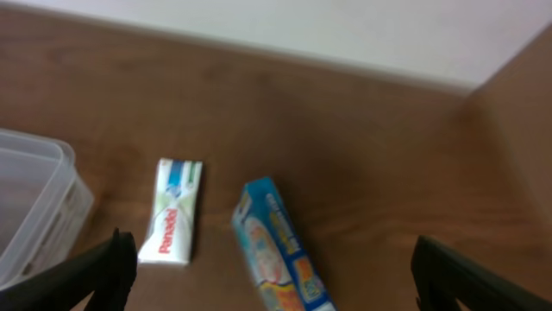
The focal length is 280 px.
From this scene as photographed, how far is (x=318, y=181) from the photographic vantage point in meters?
0.408

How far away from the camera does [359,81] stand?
549 mm

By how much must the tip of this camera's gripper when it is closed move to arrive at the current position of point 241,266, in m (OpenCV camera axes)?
(-0.037, 0.096, 0.231)

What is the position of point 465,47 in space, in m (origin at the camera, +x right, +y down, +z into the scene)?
(0.361, -0.200, 0.522)

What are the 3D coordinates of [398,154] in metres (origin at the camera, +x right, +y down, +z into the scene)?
(0.210, 0.000, 0.467)

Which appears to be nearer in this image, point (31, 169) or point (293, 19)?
point (31, 169)

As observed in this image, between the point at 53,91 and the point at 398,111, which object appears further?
the point at 398,111

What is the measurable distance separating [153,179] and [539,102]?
653 millimetres

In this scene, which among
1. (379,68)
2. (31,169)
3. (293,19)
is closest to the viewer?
(31,169)

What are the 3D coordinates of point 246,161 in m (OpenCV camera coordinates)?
(-0.039, 0.010, 0.404)

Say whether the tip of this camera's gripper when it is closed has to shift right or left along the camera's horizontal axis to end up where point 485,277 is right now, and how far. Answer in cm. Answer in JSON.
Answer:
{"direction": "right", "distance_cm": 5.0}

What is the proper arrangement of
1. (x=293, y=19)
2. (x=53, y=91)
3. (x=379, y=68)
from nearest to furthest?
(x=53, y=91) < (x=293, y=19) < (x=379, y=68)

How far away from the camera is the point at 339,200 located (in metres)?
0.397

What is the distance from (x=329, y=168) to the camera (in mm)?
424

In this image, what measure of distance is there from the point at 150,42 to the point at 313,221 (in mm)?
417

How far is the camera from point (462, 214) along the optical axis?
425 mm

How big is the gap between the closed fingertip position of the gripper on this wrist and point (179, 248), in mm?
236

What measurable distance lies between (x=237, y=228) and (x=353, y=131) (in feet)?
0.851

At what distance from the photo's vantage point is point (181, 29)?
1.688ft

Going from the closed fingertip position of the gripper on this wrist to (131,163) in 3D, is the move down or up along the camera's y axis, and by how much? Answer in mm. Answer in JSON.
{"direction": "up", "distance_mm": 22}

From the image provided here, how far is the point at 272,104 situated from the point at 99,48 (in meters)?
0.305

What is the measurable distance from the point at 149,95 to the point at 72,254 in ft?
0.793

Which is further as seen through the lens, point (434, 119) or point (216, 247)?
point (434, 119)

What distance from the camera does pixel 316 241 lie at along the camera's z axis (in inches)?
14.14

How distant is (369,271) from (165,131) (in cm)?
33.6

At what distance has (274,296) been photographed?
0.912ft

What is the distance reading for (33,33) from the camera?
0.455 m
